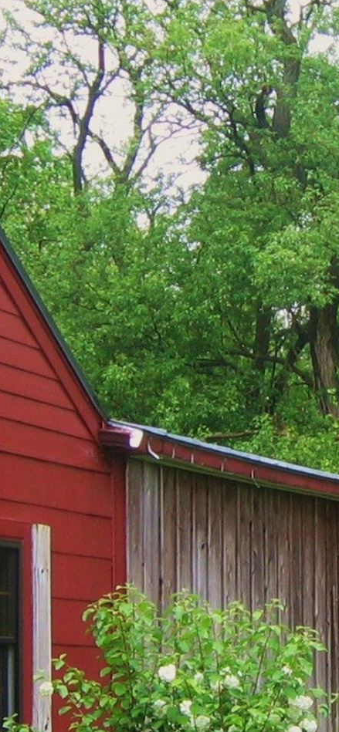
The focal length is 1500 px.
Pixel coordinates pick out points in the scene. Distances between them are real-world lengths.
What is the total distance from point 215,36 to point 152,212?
398 cm

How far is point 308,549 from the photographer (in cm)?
1283

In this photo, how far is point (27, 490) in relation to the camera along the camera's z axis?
956 cm

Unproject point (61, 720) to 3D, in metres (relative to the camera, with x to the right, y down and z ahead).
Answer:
(-0.70, 2.28, 9.56)

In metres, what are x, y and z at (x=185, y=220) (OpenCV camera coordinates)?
(0.31, -2.79, 28.96)

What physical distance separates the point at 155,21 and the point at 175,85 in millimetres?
1754

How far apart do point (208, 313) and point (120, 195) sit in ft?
11.2

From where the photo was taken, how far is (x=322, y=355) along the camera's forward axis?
2906 cm

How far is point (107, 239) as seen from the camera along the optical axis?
2852 cm

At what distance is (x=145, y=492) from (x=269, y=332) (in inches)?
748

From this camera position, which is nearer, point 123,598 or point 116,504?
point 123,598

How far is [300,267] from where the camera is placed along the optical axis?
25.4 metres

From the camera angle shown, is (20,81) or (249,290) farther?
(20,81)

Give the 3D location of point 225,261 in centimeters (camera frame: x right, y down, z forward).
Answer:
(100, -187, 2708)

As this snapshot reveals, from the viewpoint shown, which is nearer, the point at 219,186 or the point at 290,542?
the point at 290,542

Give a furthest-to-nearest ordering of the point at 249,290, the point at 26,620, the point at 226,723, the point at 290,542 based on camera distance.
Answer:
the point at 249,290 → the point at 290,542 → the point at 26,620 → the point at 226,723

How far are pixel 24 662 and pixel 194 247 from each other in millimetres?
19796

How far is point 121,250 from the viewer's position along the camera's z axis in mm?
28447

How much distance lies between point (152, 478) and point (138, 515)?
1.08 ft

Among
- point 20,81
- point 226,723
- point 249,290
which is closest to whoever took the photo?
point 226,723

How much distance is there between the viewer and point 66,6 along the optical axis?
31934 mm

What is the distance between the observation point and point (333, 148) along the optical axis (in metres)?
27.4

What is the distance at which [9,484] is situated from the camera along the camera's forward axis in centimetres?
940
